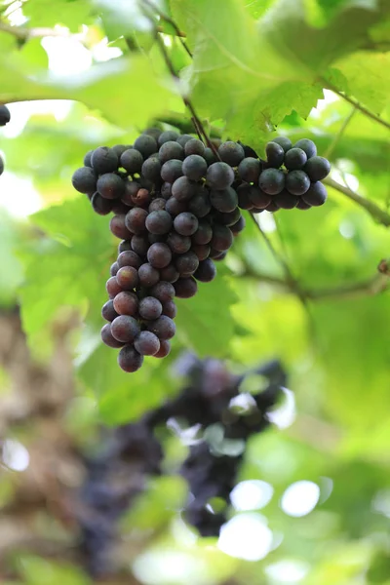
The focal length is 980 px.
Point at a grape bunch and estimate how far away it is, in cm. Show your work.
Pixel: (160, 230)
Endpoints: (135, 370), (175, 133)
Size in the image = sqrt((175 - 135)^2 + (370 - 133)^2) = 240 px
Real size: about 16.5 cm
Distance from the camera = focal length * real size / size in the image = 980 * 16.5 / 240 = 67.4 cm
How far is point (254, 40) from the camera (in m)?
0.628
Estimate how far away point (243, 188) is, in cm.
68.0
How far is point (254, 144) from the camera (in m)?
0.683
